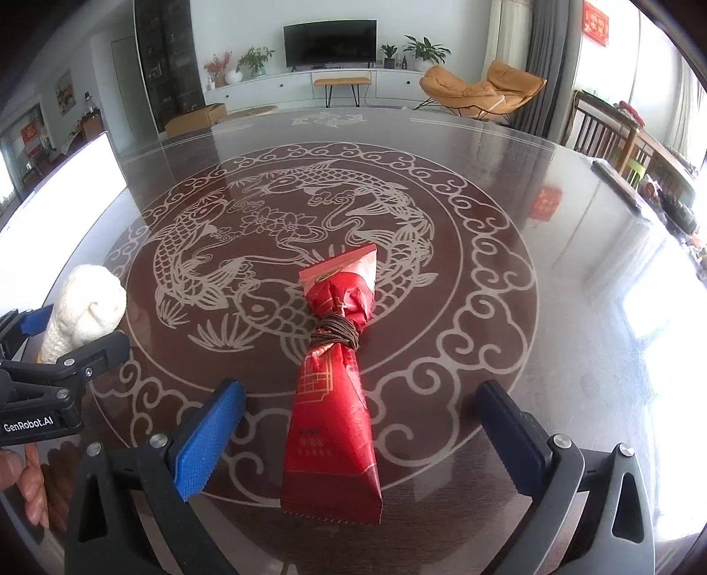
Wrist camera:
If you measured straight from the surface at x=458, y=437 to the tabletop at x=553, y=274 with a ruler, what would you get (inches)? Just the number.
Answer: 5.4
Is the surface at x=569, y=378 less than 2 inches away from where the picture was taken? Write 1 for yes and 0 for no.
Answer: 0
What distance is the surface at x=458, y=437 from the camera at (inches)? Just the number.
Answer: 4.0
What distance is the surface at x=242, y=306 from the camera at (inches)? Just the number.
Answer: 5.5
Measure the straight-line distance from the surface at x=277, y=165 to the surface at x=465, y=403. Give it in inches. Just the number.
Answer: 10.3
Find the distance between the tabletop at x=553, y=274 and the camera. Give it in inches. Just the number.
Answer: 6.3
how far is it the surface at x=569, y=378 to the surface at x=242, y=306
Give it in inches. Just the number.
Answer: 7.4
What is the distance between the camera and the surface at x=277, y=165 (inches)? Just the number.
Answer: 9.5
